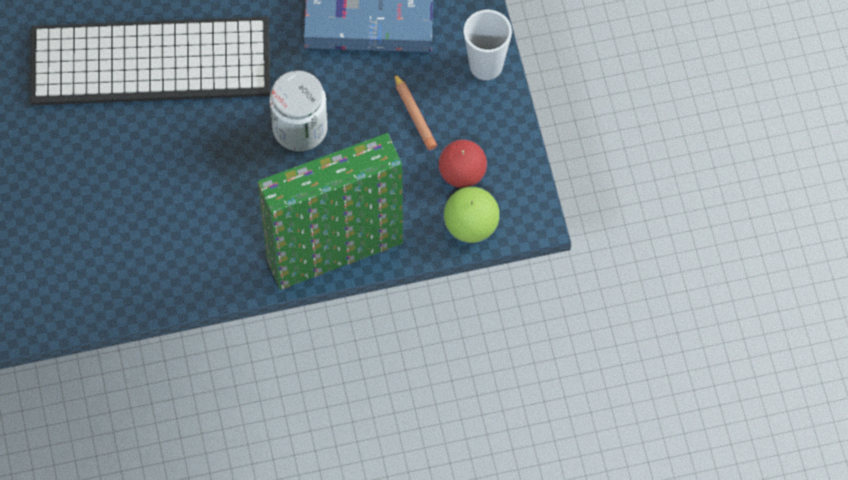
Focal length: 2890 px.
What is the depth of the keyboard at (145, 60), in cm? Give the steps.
Actual span ≈ 35.8 cm
Endpoints: (31, 65), (269, 56)
Apparent span = √((269 − 31)² + (65 − 56)²) = 238 px
Depth = focal length × actual span / apparent span = 2890 × 35.8 / 238 = 434.7 cm
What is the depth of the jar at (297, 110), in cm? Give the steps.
Actual span ≈ 7.8 cm
Endpoints: (271, 112), (325, 109)
Apparent span = √((325 − 271)² + (112 − 109)²) = 54 px
Depth = focal length × actual span / apparent span = 2890 × 7.8 / 54 = 417.4 cm
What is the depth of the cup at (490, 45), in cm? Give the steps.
Actual span ≈ 6.2 cm
Endpoints: (466, 45), (508, 45)
Apparent span = 508 − 466 = 42 px
Depth = focal length × actual span / apparent span = 2890 × 6.2 / 42 = 426.6 cm
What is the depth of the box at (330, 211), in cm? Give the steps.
Actual span ≈ 20.9 cm
Endpoints: (264, 237), (401, 185)
Apparent span = √((401 − 264)² + (237 − 185)²) = 147 px
Depth = focal length × actual span / apparent span = 2890 × 20.9 / 147 = 410.9 cm
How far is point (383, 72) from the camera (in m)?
4.334
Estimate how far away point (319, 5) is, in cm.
433.9
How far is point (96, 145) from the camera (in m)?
4.283
